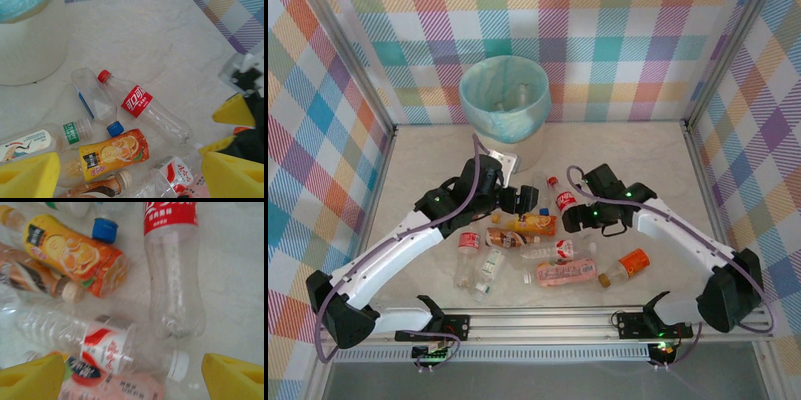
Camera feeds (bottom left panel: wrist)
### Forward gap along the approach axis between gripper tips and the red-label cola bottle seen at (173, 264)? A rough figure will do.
10cm

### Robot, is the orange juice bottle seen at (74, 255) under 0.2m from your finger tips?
Yes

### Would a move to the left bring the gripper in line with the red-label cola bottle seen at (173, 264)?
No

